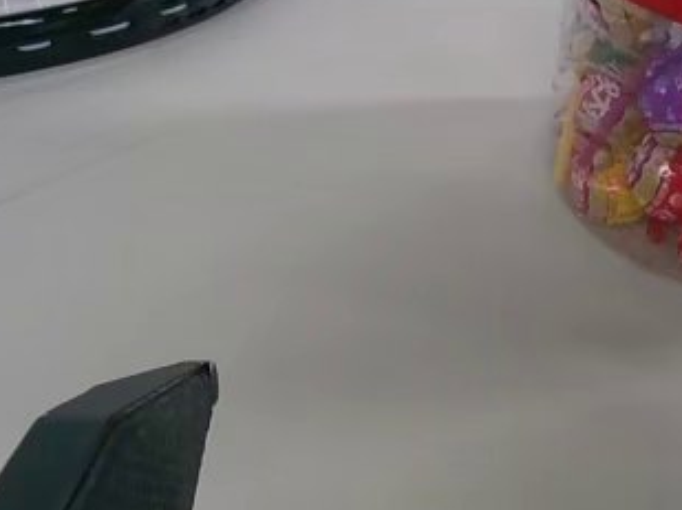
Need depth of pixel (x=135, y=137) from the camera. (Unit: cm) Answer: 29.4 centimeters
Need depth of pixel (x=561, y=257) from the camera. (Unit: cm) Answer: 24.5 centimeters
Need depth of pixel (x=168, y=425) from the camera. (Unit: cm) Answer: 8.6 centimeters
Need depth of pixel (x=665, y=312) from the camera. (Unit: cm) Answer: 22.5 centimeters
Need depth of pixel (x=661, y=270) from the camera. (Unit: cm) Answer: 23.2 centimeters
